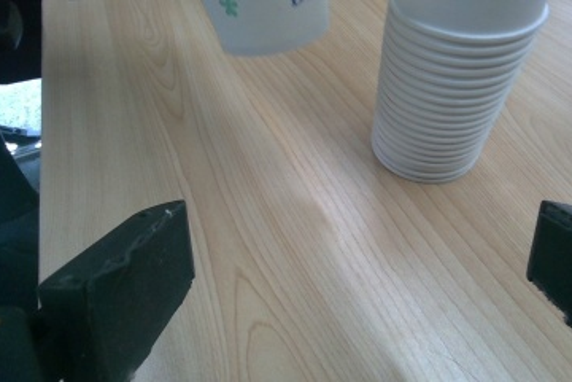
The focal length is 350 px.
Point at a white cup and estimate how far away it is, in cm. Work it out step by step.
Position in the image: (264, 27)
Opposite edges: (215, 27), (326, 27)
Size in the image = 326 - 215 = 111 px
Actual size ≈ 5.0 cm
Depth = focal length × actual size / size in the image = 350 × 5.0 / 111 = 15.8 cm
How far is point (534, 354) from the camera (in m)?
0.16
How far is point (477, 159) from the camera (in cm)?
23.2
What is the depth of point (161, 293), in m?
0.07
